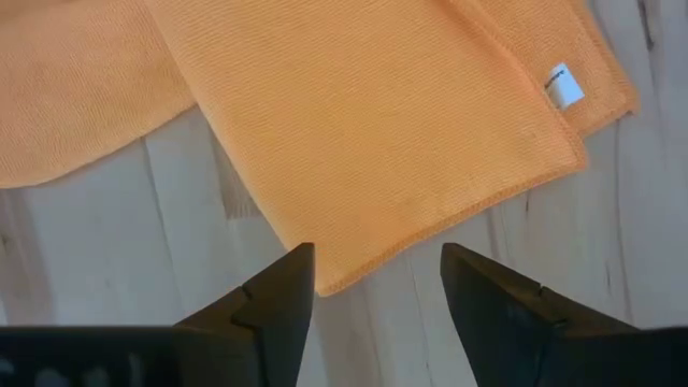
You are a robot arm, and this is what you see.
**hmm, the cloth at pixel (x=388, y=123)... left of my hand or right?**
That's right.

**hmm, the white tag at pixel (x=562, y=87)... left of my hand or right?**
That's right.

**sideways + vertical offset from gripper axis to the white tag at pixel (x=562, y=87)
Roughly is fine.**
It's 11 centimeters right and 4 centimeters up in the gripper's frame.

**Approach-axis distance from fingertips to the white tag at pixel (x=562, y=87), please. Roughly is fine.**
10 centimeters in the pointing direction.

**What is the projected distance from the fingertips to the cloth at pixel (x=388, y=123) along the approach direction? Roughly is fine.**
10 centimeters more.

